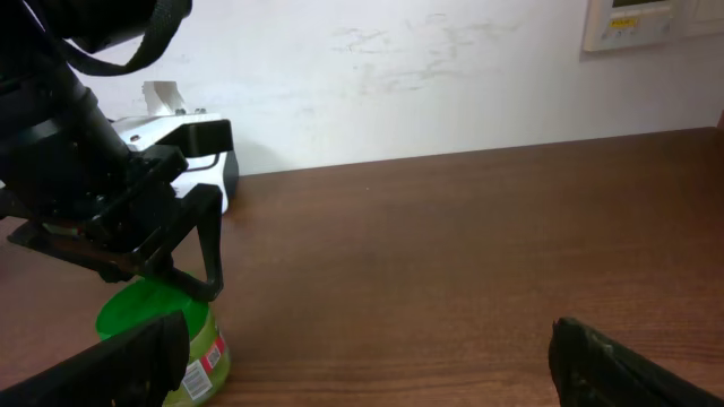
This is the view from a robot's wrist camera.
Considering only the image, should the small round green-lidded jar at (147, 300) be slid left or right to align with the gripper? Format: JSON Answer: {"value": "right"}
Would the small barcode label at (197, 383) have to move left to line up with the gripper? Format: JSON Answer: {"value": false}
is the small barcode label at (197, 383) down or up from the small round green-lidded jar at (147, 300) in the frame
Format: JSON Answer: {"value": "down"}
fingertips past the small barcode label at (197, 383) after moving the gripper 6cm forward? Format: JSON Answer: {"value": false}
